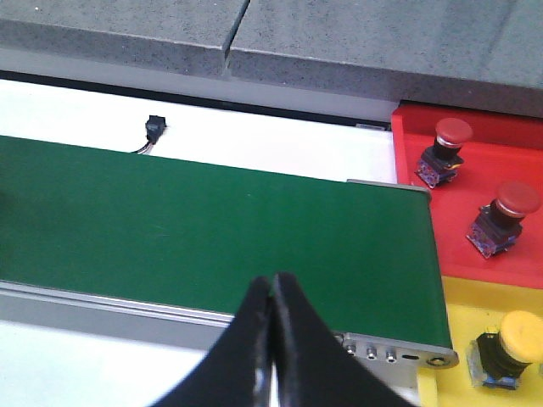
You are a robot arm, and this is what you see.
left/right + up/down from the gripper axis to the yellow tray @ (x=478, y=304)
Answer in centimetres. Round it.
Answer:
The sideways and vertical offset from the gripper's axis to the yellow tray @ (x=478, y=304) is 19cm to the right and 16cm down.
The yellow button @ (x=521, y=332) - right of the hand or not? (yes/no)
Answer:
Yes.
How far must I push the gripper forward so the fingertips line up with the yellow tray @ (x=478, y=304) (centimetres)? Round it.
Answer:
The forward offset of the yellow tray @ (x=478, y=304) from the gripper's fingertips along the gripper's pointing direction is 23cm.
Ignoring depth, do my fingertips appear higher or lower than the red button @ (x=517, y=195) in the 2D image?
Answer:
The fingertips are lower in the 2D image.
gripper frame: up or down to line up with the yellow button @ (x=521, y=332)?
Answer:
To aim directly at the yellow button @ (x=521, y=332), the end effector must shift, in its own frame, down.
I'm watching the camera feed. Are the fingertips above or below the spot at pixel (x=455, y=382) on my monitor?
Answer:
In the image, the fingertips are above the spot at pixel (x=455, y=382).
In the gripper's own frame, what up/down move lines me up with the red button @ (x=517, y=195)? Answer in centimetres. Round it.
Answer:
The TCP, moving up or down in gripper coordinates to center on the red button @ (x=517, y=195), needs to go 6cm down.
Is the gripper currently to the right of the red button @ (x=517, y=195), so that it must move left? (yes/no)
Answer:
No.
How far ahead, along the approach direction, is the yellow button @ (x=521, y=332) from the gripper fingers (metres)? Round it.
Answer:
The forward offset of the yellow button @ (x=521, y=332) from the gripper's fingertips along the gripper's pointing direction is 0.15m.
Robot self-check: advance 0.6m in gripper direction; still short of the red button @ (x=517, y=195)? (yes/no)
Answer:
No.
